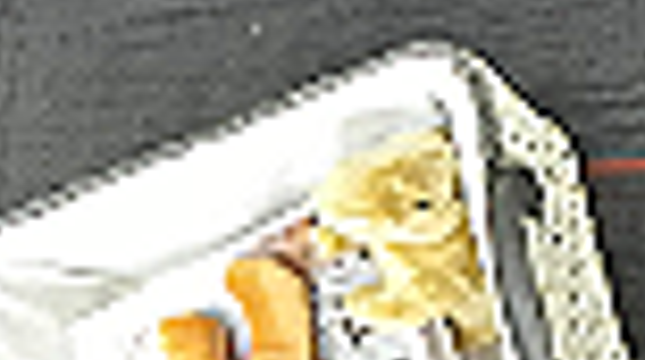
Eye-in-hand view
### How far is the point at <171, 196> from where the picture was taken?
0.475 meters

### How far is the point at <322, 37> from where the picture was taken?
0.617 meters

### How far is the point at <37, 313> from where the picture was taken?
0.546 meters

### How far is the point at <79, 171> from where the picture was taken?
0.734 meters

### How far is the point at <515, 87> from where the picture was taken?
0.519 meters

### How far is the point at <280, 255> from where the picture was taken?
0.467 meters

